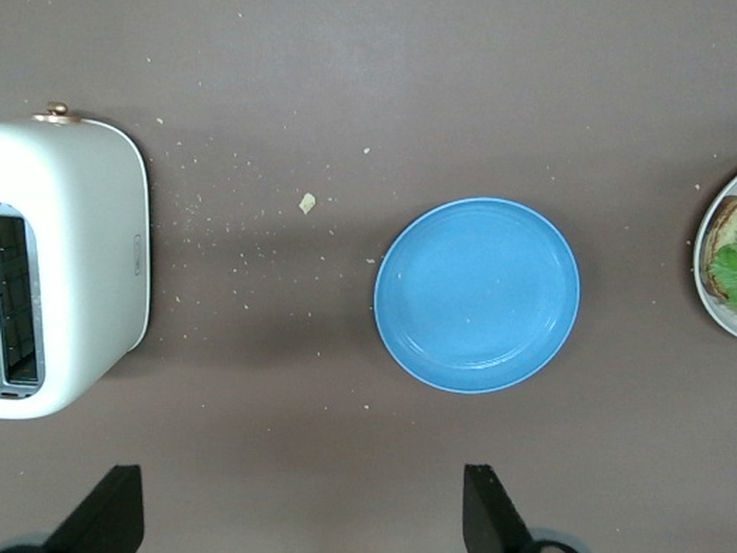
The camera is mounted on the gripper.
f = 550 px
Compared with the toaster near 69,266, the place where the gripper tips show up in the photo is lower.
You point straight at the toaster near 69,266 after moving 0.18 metres to the left and 0.05 metres up.
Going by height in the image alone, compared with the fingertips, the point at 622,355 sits higher.
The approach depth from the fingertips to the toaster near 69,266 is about 0.23 metres.
